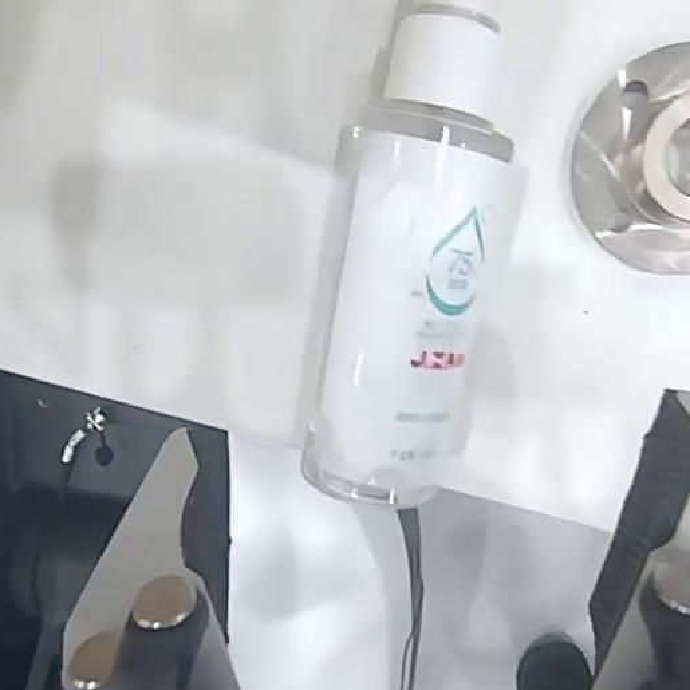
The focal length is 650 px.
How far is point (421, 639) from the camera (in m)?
0.91
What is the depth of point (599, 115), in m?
0.16
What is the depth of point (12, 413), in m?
0.61
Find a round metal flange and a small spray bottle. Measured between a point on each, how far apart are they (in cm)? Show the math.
Round metal flange: at (683, 149), depth ≈ 15.2 cm
Small spray bottle: at (433, 188), depth ≈ 14.2 cm
Offset in the image plane ≈ 6.3 cm
Depth offset = 15.2 - 14.2 = 1.0 cm
Total distance = √(offset in the image plane² + depth offset²) = √(6.3² + 1.0²) = 6.4 cm
